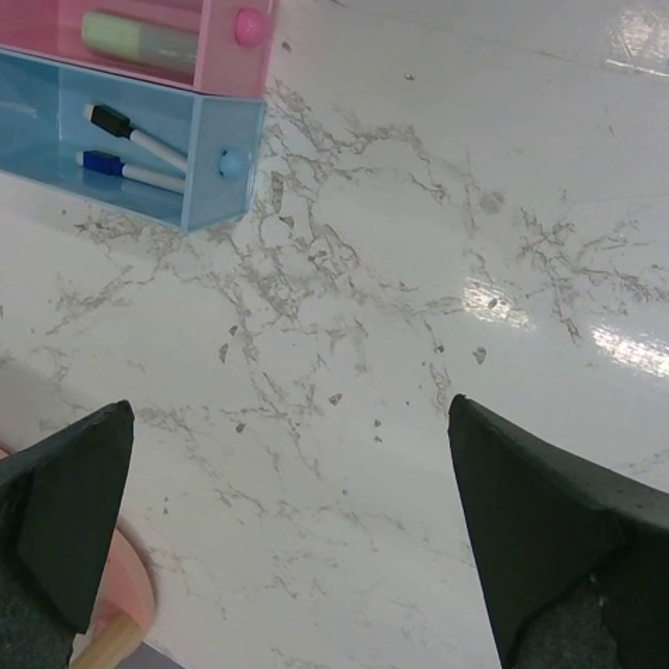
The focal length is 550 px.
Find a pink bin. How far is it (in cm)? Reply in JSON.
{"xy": [232, 28], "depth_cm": 29.3}
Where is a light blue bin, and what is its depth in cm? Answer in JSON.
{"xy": [35, 130], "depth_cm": 39.0}
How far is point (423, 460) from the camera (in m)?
0.380
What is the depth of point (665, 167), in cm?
28.1
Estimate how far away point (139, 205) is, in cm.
33.5
